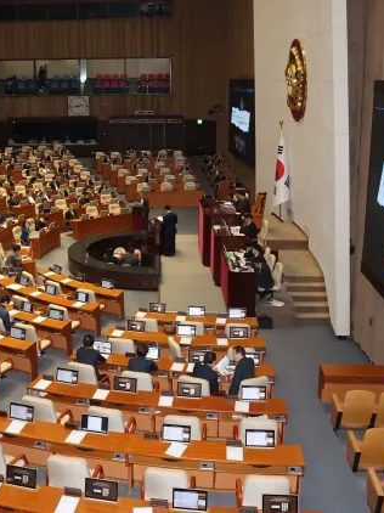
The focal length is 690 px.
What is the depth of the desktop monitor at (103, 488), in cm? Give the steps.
Edge pixels: (84, 487), (118, 492)
Actual span ≈ 36.2 cm
Span in pixels = √((118 - 84)² + (492 - 487)²) = 34 px
Distance = focal length · actual span / span in pixels = 690 · 36.2 / 34 = 734.6 cm
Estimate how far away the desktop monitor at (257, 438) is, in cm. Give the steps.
Edge pixels: (244, 438), (275, 438)
Actual span ≈ 38.3 cm
Span in pixels = 275 - 244 = 31 px
Distance = focal length · actual span / span in pixels = 690 · 38.3 / 31 = 852.5 cm
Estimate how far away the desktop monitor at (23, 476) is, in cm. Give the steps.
Edge pixels: (6, 473), (37, 478)
Actual span ≈ 34.8 cm
Span in pixels = √((37 - 6)² + (478 - 473)²) = 31 px
Distance = focal length · actual span / span in pixels = 690 · 34.8 / 31 = 774.6 cm
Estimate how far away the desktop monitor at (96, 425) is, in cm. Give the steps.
Edge pixels: (80, 421), (108, 425)
Actual span ≈ 36.2 cm
Span in pixels = √((108 - 80)² + (425 - 421)²) = 28 px
Distance = focal length · actual span / span in pixels = 690 · 36.2 / 28 = 892.1 cm
